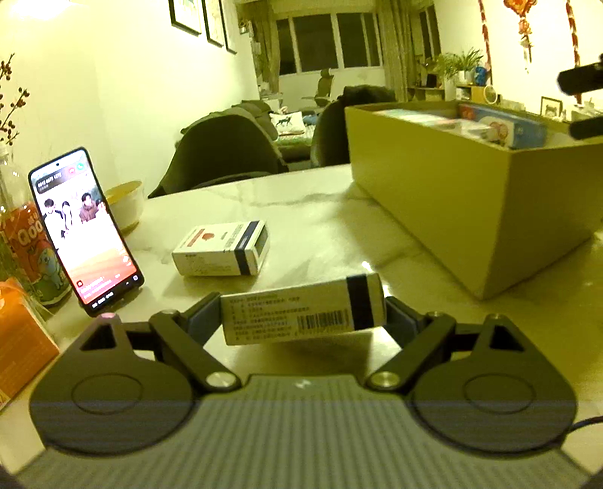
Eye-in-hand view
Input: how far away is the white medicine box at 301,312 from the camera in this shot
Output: 0.131m
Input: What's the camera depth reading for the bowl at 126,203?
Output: 0.361m
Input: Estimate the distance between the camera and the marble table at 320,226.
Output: 0.314m
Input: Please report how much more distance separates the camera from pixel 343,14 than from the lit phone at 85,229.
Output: 3.399m
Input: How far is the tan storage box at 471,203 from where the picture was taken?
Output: 0.162m
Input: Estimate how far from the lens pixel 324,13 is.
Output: 3.601m
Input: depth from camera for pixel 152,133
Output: 0.964m
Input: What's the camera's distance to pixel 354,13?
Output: 3.588m
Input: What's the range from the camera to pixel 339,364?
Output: 0.159m
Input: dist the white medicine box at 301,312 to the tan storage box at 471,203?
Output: 0.131m
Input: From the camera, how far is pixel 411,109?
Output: 0.374m
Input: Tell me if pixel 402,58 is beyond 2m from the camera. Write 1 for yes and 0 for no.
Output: 1
